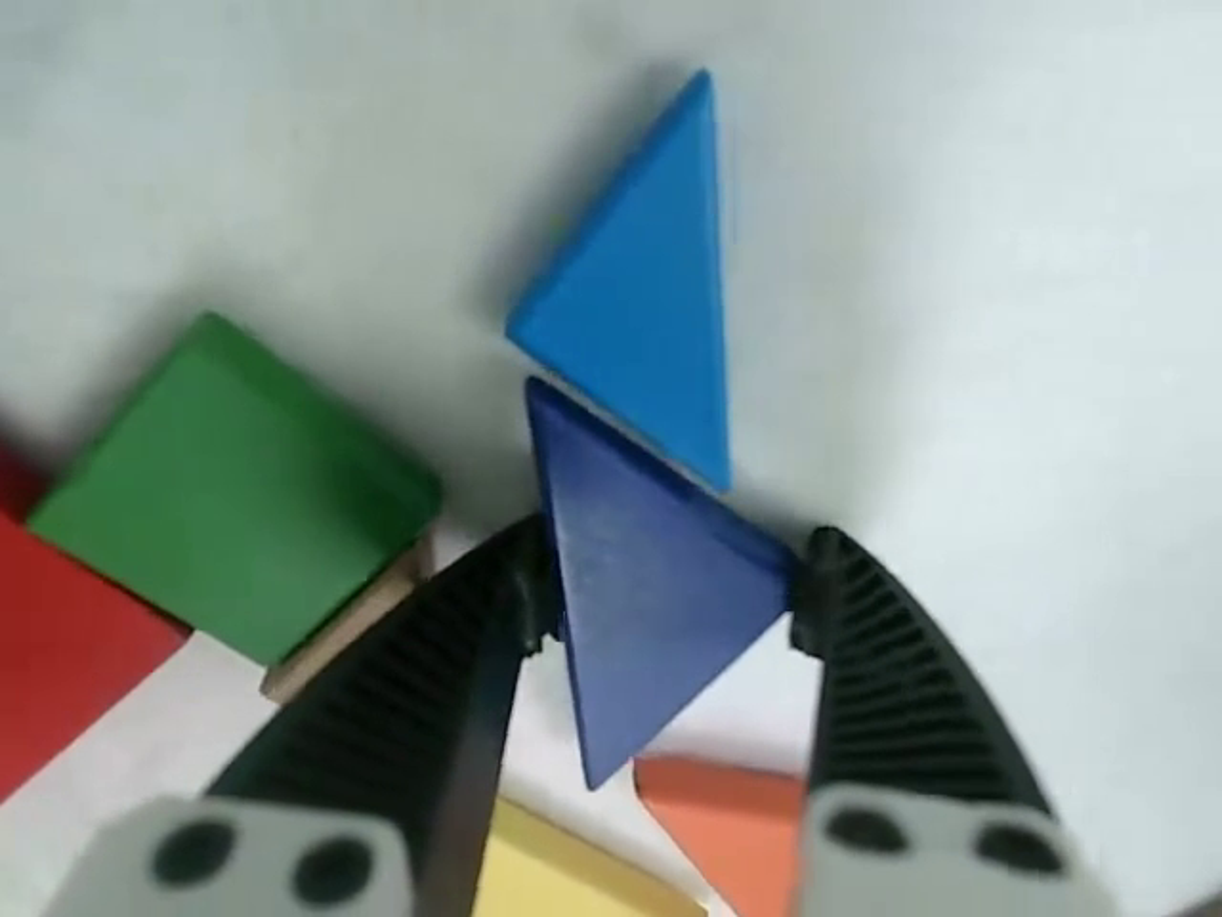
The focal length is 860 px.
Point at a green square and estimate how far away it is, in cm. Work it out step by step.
Position in the image: (231, 486)
Edges: (116, 412), (355, 592)
Apparent span = √((355 − 116)² + (592 − 412)²) = 299 px
True span ≈ 3.5 cm
Depth = focal length × true span ÷ apparent span = 860 × 3.5 ÷ 299 = 10.1 cm
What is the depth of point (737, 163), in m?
0.099
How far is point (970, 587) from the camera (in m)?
0.130
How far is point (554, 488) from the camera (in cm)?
10.8
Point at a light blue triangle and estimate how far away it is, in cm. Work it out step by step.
Position in the image: (638, 297)
Edges: (524, 288), (722, 281)
Apparent span = √((722 − 524)² + (288 − 281)²) = 198 px
True span ≈ 2.3 cm
Depth = focal length × true span ÷ apparent span = 860 × 2.3 ÷ 198 = 10.0 cm
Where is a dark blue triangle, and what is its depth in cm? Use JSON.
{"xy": [659, 612], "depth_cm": 11.8}
